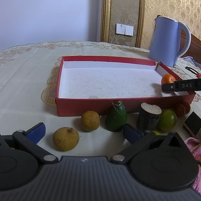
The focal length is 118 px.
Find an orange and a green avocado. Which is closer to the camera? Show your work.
Orange: pixel (168, 79), depth ~ 23.0 cm
Green avocado: pixel (116, 118), depth ~ 14.3 cm
Comparison: 14.3 < 23.0
Closer: green avocado
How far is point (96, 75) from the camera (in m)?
0.276
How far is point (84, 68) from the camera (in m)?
0.311
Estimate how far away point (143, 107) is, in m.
0.150
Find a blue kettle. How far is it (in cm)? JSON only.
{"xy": [166, 41], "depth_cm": 38.1}
